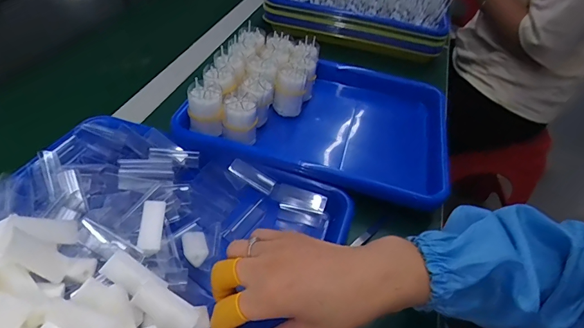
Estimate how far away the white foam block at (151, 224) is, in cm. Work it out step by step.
Opposite edges: (155, 200), (147, 255)
Real size ≈ 4.7 cm
Size in the image = √((155 − 147)² + (255 − 200)²) = 56 px
Focal length ≈ 390 px
Depth = focal length × real size ÷ size in the image = 390 × 4.7 ÷ 56 = 32.7 cm
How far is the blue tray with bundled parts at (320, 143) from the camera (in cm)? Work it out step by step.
Opposite edges: (175, 112), (448, 185)
Real size ≈ 38.4 cm
Size in the image = √((448 − 175)² + (185 − 112)²) = 283 px
Depth = focal length × real size ÷ size in the image = 390 × 38.4 ÷ 283 = 52.9 cm
